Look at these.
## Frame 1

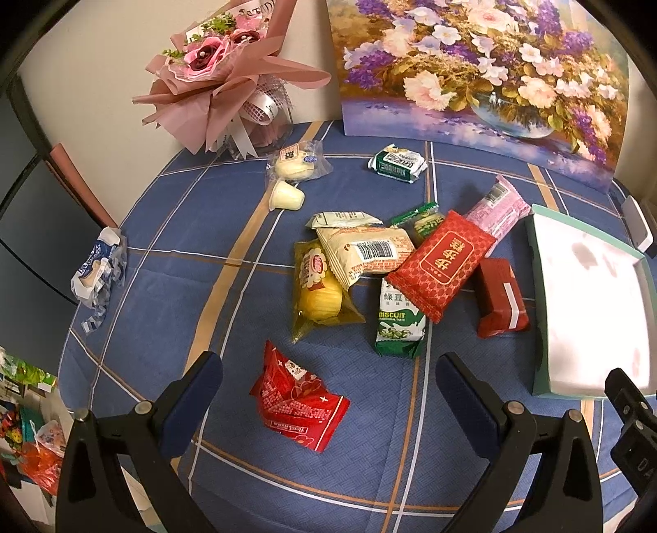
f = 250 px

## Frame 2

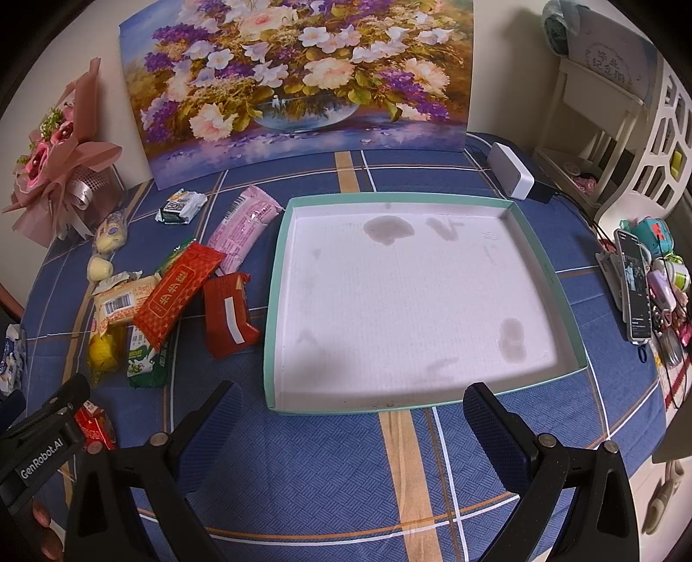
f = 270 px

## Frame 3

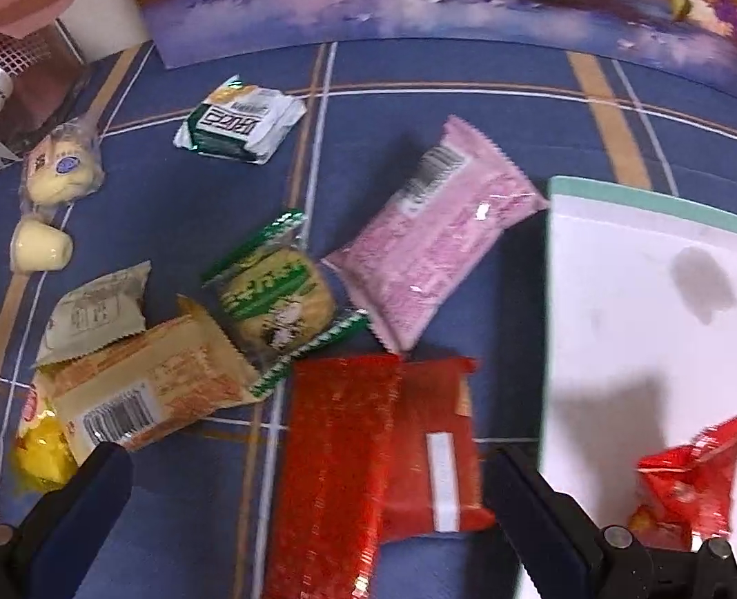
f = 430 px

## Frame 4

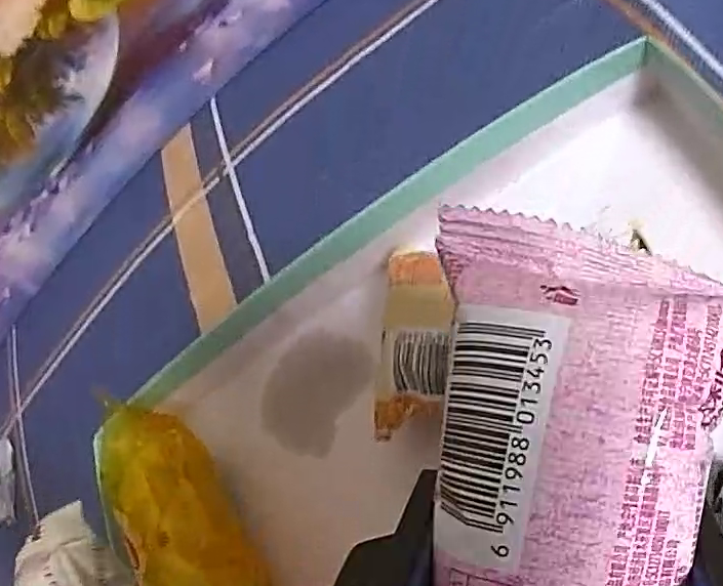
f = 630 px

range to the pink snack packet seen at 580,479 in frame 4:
8.3 cm
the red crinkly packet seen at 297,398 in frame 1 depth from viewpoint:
15.9 cm
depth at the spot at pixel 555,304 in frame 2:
22.7 cm
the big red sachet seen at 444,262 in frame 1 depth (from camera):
21.3 cm
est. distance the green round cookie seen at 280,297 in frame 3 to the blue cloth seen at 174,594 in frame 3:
16.4 cm
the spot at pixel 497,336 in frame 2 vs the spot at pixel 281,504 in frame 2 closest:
the spot at pixel 281,504 in frame 2
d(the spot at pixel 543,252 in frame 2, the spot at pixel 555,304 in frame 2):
6.3 cm
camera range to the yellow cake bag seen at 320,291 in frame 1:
21.1 cm
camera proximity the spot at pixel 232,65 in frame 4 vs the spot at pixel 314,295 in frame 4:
the spot at pixel 314,295 in frame 4
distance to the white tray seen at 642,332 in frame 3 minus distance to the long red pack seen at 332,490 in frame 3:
3.2 cm
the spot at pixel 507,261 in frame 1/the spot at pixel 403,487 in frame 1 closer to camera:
the spot at pixel 403,487 in frame 1
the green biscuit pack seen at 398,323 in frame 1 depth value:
20.0 cm
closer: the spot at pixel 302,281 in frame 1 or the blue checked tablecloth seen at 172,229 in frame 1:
the spot at pixel 302,281 in frame 1
